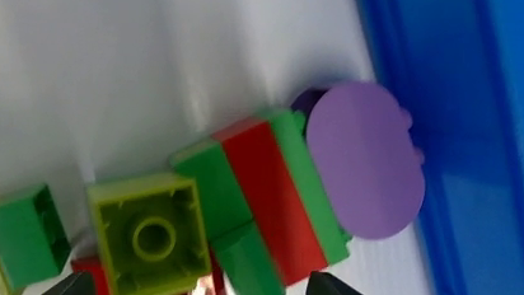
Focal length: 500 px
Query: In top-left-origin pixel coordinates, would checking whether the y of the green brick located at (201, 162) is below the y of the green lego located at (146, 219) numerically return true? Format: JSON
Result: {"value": "yes"}
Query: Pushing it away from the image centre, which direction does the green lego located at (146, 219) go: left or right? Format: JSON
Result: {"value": "left"}
